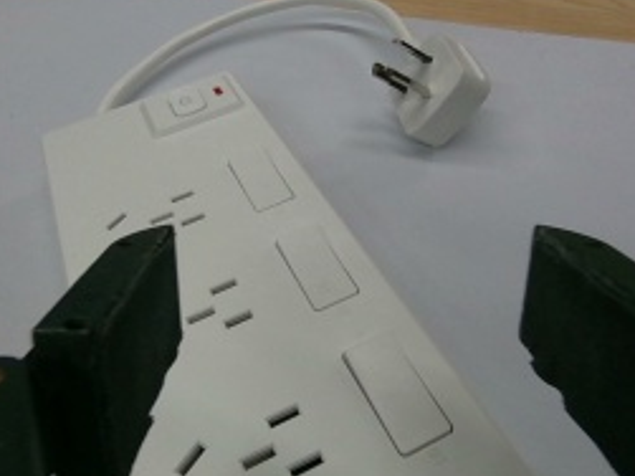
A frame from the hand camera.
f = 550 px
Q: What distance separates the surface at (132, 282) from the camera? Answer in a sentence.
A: The depth of the surface at (132, 282) is 7.5 centimetres.
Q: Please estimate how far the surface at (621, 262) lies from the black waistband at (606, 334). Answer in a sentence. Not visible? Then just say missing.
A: missing
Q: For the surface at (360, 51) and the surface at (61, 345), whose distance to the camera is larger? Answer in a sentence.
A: Of the pair the surface at (360, 51) and the surface at (61, 345), the one farther out is the surface at (360, 51).
